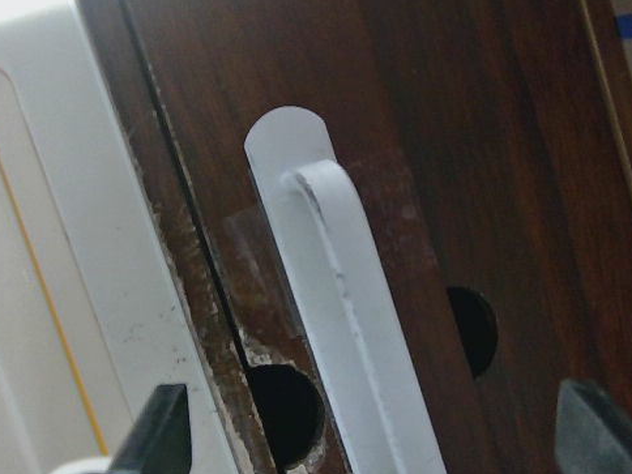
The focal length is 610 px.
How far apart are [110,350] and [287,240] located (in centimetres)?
7.1

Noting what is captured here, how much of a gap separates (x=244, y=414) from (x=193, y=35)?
13.0cm

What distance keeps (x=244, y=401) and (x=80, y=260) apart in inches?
2.91

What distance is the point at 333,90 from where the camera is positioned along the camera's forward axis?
0.708ft

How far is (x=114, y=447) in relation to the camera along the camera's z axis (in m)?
0.210

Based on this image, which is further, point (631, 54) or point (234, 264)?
point (631, 54)

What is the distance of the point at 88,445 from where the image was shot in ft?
0.684

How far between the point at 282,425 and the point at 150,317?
0.197 ft

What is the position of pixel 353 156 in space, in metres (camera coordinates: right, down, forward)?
(0.013, -0.029, 0.217)

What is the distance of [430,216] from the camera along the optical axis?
23.7 cm

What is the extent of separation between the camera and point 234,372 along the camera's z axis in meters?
0.213

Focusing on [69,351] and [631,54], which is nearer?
[69,351]

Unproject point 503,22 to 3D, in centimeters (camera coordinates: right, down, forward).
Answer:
(7.5, -8.6, 24.4)

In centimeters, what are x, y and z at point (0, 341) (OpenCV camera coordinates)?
(-10.3, 3.4, 20.2)

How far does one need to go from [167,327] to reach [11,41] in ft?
0.354

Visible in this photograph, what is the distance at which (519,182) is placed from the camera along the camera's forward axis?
0.809 feet

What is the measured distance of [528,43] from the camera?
9.73 inches

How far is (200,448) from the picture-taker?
0.711 ft

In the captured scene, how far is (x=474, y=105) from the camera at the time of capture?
0.242 m

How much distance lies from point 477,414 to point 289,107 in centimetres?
13.6

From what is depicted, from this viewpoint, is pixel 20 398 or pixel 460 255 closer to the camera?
pixel 20 398
